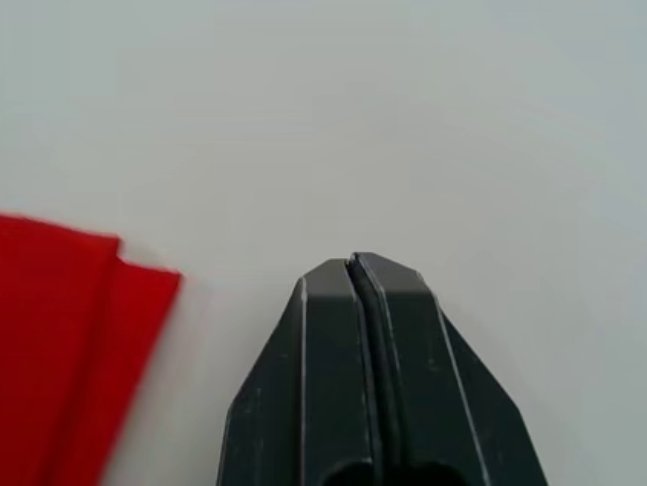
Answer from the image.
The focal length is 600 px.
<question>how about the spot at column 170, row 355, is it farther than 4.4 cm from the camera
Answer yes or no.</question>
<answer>yes</answer>
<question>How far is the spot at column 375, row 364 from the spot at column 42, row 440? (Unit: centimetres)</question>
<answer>around 5 cm</answer>
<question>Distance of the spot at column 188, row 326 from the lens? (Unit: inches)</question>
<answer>around 4 in</answer>
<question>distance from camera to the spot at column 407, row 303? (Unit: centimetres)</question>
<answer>around 7 cm</answer>
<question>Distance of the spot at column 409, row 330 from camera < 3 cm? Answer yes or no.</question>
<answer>no</answer>
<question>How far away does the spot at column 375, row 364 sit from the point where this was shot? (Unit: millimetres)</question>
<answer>around 66 mm</answer>
